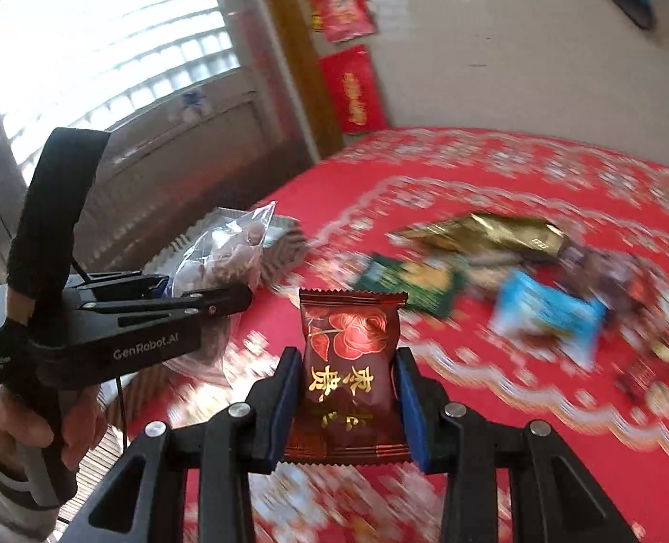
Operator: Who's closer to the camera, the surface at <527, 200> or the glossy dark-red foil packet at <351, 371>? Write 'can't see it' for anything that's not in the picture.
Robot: the glossy dark-red foil packet at <351, 371>
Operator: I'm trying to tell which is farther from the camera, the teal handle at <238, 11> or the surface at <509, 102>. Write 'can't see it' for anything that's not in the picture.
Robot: can't see it
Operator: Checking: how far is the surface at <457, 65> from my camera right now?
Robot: ~49.3 centimetres
